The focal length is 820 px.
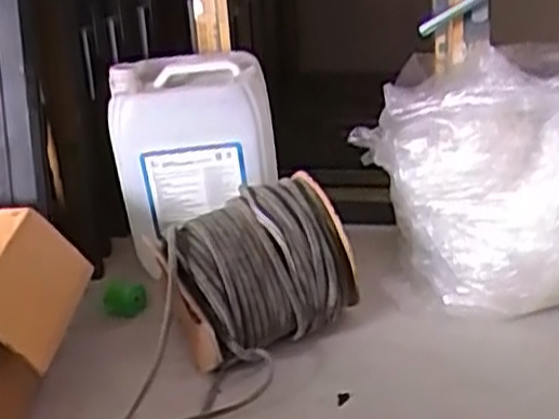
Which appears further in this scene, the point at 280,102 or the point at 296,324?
the point at 280,102

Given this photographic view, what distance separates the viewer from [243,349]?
134.4 centimetres

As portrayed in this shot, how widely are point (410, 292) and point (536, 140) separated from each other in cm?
37.1

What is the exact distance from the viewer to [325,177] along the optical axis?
1766 millimetres

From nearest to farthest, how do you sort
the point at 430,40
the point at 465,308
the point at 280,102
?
the point at 465,308, the point at 430,40, the point at 280,102

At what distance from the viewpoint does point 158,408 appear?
1397 mm

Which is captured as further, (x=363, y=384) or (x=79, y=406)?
(x=79, y=406)

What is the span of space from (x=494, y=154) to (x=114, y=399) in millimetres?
786

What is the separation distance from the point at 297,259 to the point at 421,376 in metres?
0.269

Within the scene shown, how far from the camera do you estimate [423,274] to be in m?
1.437

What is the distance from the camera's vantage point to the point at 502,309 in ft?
4.401

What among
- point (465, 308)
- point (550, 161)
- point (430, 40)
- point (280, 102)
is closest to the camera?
point (550, 161)

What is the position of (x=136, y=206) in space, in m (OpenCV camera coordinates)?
(-0.297, -0.006, 1.739)

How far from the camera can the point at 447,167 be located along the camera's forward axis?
4.123 ft

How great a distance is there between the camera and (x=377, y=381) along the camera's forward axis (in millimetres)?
1281

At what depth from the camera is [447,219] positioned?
133.5 centimetres

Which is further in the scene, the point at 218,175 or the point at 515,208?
the point at 218,175

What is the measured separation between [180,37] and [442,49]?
0.593 metres

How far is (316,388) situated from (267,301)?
15.7cm

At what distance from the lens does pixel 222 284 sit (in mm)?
1297

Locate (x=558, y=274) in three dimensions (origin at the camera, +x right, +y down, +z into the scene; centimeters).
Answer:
(44.8, 10.5, 130.6)

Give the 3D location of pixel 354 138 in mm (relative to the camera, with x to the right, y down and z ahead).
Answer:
(137, -130, 1508)

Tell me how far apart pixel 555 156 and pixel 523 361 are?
319 millimetres
